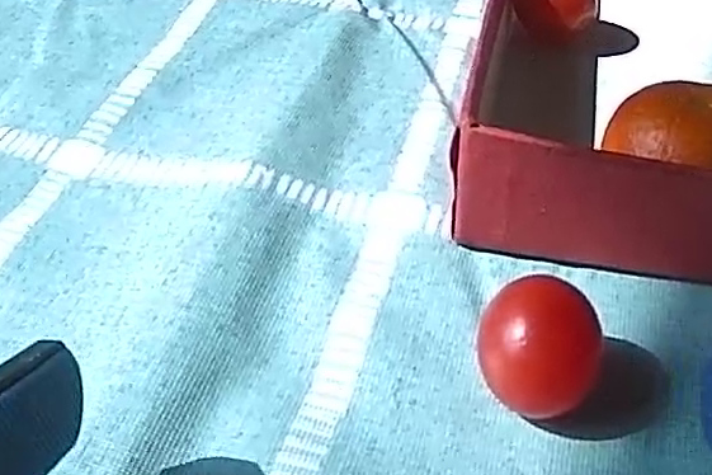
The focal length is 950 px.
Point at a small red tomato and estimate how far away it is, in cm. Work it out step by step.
Location: (542, 332)
Endpoints: (539, 274), (539, 419)
Size in pixels = 419 − 274 = 145 px
Actual size ≈ 2.8 cm
Depth = focal length × actual size ÷ size in pixels = 950 × 2.8 ÷ 145 = 18.3 cm
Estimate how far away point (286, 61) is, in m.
0.293
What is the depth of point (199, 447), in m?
0.169
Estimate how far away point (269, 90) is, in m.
0.279
